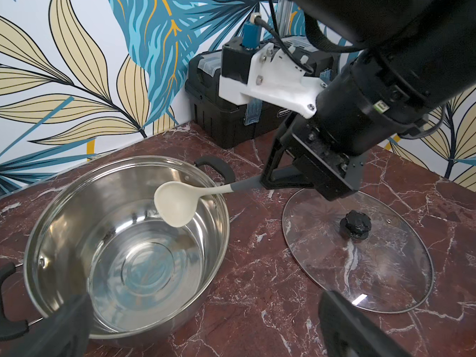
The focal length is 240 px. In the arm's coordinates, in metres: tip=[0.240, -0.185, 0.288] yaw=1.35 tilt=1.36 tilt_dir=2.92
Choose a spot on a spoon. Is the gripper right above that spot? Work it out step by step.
Spoon: pixel (175, 195)
Going straight down, the gripper lands: below the image
Error right in the image ≈ -0.046 m
Error up in the image ≈ 0.244 m
Image right, in the arm's axes = (cos(yaw), sin(yaw)) = (cos(1.35), sin(1.35)) = (0.219, 0.976)
Image up, in the arm's axes = (-sin(yaw), cos(yaw)) = (-0.976, 0.219)
Move = error right · image right + error up · image up = -0.046 · (0.219, 0.976) + 0.244 · (-0.976, 0.219) = (-0.248, 0.009) m
Goal = tip + move = (0.240, -0.185) + (-0.248, 0.009) = (-0.008, -0.176) m
Length of the move = √((-0.248)² + 0.009²) = 0.248 m
Lined up (within 0.02 m)? 0.248 ≥ 0.02, so no
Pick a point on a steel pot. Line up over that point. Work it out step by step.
Steel pot: pixel (105, 250)
Going straight down, the gripper lands: below the image
Error right in the image ≈ -0.167 m
Error up in the image ≈ 0.191 m
Image right, in the arm's axes = (cos(yaw), sin(yaw)) = (cos(1.35), sin(1.35)) = (0.219, 0.976)
Image up, in the arm's axes = (-sin(yaw), cos(yaw)) = (-0.976, 0.219)
Move = error right · image right + error up · image up = -0.167 · (0.219, 0.976) + 0.191 · (-0.976, 0.219) = (-0.223, -0.121) m
Goal = tip + move = (0.240, -0.185) + (-0.223, -0.121) = (0.017, -0.306) m
Length of the move = √((-0.223)² + (-0.121)²) = 0.254 m
Lined up before moving (within 0.02 m)? 0.254 ≥ 0.02, so no
